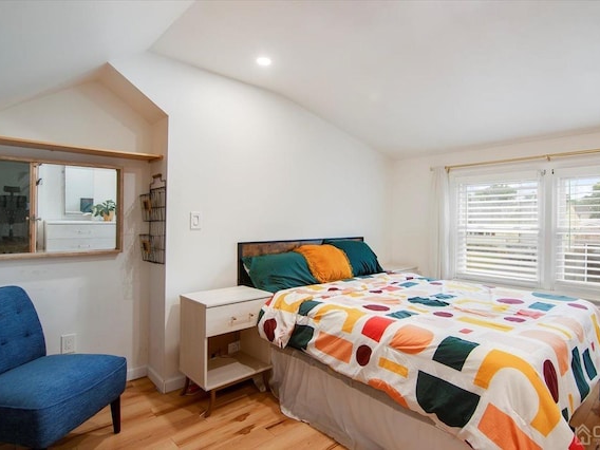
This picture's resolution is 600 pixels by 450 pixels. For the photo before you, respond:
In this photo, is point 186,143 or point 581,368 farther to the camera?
point 186,143

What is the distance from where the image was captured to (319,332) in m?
2.05

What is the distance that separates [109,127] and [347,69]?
1817 mm

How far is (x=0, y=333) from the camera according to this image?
189 cm

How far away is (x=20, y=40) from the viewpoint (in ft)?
5.06

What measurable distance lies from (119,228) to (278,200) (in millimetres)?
1308

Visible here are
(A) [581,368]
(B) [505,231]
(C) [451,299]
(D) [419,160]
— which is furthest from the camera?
(D) [419,160]

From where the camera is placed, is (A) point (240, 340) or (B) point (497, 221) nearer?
(A) point (240, 340)

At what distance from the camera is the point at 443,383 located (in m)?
1.44

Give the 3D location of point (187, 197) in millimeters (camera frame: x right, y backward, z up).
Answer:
(-846, -2646, 211)

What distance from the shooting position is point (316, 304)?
7.17 feet

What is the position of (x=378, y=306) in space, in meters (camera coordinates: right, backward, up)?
(0.48, -2.09, -0.50)

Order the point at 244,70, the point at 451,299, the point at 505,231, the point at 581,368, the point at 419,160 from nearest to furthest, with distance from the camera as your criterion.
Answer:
1. the point at 581,368
2. the point at 451,299
3. the point at 244,70
4. the point at 505,231
5. the point at 419,160

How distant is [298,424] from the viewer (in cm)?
214

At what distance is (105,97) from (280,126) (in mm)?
1401

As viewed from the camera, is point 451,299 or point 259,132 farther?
point 259,132

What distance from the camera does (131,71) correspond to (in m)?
2.39

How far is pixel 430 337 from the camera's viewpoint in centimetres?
160

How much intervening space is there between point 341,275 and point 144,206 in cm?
171

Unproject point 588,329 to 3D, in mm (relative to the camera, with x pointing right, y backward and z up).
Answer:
(1635, -1923, -589)

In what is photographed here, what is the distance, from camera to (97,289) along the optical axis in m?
2.55

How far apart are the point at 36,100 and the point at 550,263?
169 inches

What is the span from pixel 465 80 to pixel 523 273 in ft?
6.55
